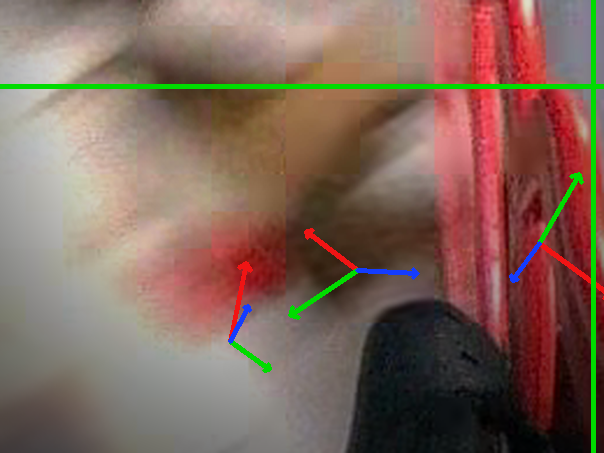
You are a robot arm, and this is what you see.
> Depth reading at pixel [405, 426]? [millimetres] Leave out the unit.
70
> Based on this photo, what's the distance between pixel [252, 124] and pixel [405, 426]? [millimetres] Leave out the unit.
820
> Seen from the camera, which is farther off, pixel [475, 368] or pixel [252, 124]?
pixel [252, 124]
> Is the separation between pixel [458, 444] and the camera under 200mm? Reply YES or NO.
YES
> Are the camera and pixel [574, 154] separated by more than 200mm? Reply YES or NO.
NO
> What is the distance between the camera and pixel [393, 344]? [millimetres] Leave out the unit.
84
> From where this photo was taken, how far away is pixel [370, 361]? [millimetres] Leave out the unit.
85
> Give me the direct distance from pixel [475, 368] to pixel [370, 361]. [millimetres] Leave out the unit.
11
